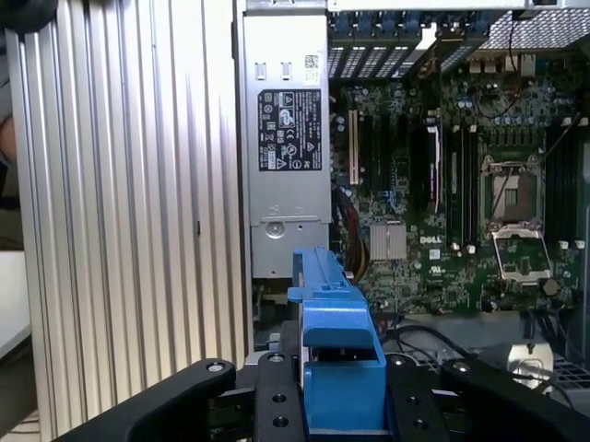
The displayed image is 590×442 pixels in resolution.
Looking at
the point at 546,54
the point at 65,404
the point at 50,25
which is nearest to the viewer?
the point at 546,54

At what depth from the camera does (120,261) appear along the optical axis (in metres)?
0.470

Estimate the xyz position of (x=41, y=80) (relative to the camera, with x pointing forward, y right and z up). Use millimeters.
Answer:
(457, -321, 185)

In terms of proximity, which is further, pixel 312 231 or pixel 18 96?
pixel 18 96

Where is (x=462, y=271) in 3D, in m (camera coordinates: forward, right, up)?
(0.454, 0.210, -0.056)

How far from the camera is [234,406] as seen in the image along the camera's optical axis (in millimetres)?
104

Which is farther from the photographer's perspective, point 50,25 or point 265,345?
point 50,25

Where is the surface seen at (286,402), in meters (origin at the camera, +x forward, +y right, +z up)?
(0.092, -0.002, -0.045)

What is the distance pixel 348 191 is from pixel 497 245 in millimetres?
200

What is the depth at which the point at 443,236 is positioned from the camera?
45.0 cm

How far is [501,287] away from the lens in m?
0.445

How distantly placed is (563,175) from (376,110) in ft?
0.809

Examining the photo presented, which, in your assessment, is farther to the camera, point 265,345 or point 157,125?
point 157,125

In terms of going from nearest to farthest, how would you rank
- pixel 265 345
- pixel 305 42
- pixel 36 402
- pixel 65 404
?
pixel 305 42
pixel 265 345
pixel 65 404
pixel 36 402

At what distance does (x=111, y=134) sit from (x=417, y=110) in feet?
1.254

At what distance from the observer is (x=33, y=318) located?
1.570 feet

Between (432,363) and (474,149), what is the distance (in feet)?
0.883

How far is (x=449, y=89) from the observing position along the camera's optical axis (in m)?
0.435

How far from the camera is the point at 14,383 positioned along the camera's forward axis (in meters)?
0.515

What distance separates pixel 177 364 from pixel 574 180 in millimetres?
557

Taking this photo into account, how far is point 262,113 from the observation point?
11.42 inches

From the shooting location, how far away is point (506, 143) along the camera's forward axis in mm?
438

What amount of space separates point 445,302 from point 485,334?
0.073 m
